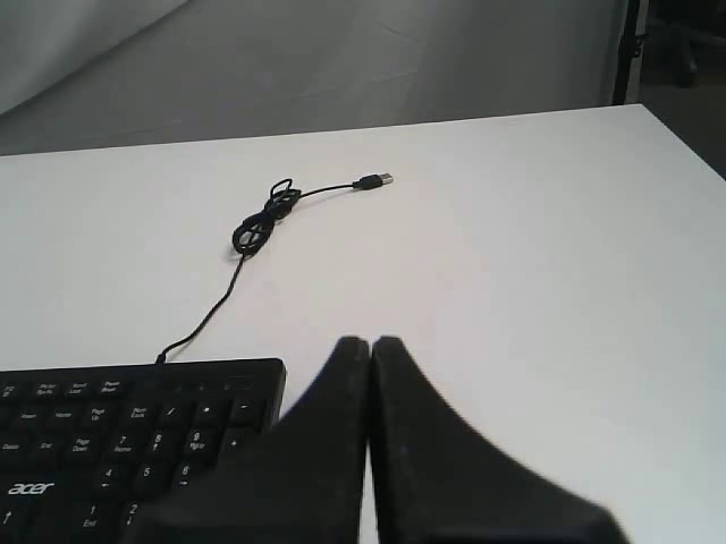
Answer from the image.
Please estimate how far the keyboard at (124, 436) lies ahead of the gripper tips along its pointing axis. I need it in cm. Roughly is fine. The remaining forward travel before the fingers are even with the keyboard at (124, 436) is 13 cm.
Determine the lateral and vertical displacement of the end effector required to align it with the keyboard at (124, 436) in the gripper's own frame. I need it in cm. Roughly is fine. The planar move that aligns the end effector with the keyboard at (124, 436) is 12 cm left and 11 cm down.
